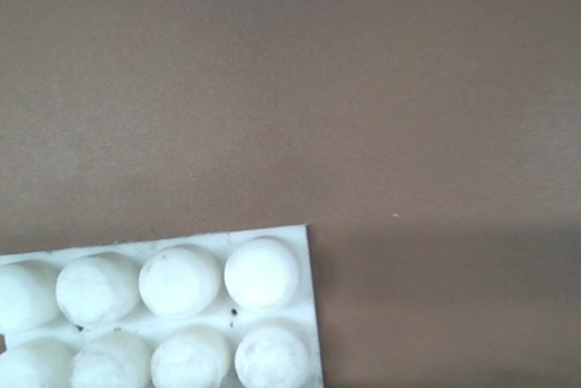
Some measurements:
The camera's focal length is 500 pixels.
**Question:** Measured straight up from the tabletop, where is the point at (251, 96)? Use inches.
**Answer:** 0.0in

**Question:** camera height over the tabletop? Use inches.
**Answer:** 7.7in

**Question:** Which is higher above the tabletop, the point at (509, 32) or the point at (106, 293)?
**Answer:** the point at (106, 293)

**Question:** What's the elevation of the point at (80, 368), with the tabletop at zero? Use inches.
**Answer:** 0.8in

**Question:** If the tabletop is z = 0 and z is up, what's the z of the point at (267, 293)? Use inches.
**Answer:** 0.8in

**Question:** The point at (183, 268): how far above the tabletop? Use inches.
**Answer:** 0.8in

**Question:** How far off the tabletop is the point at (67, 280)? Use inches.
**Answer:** 0.9in

